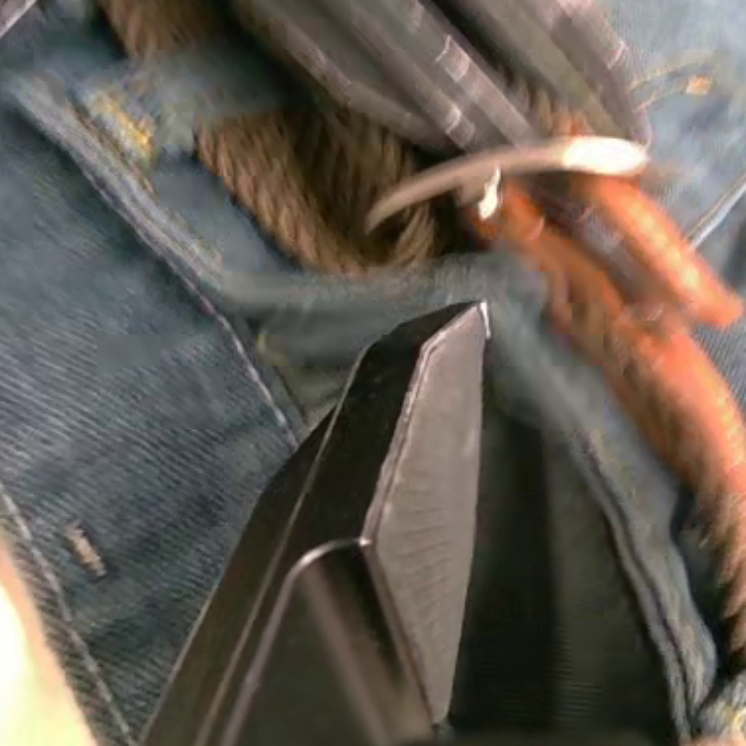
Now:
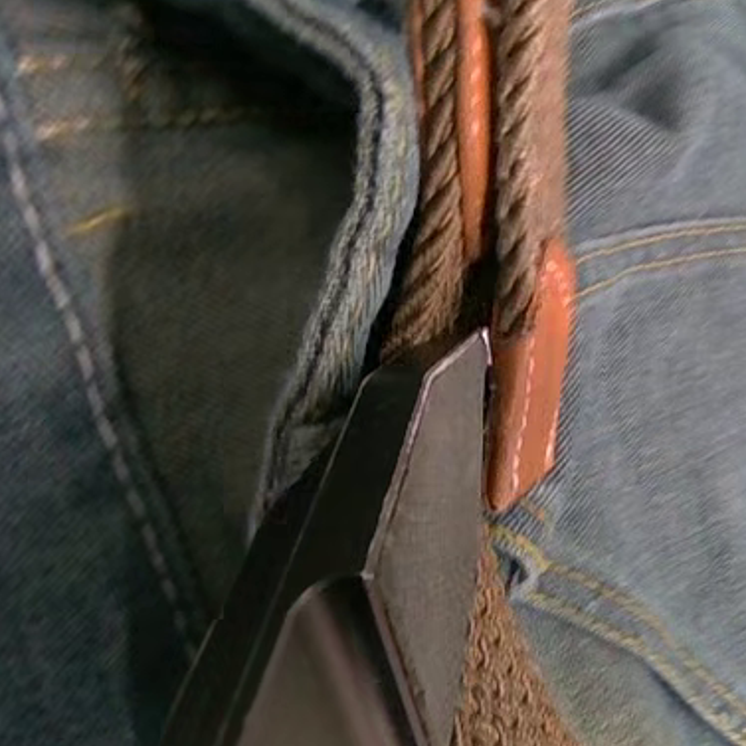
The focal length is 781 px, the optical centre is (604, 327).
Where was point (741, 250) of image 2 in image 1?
out of view
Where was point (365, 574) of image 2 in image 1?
on the gripper
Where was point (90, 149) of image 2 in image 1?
hidden
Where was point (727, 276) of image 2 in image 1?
out of view
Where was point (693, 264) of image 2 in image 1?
out of view
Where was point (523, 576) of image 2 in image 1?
out of view
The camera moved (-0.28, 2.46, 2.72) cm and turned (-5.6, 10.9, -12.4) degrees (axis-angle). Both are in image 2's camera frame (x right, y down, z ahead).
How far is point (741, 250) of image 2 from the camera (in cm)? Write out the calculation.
Match in image 1: out of view, so can't triangulate
Estimated depth ≈ 21.0 cm
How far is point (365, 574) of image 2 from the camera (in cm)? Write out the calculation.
Match in image 1: it moves with the camera, so can't triangulate
Estimated depth ≈ 6.0 cm
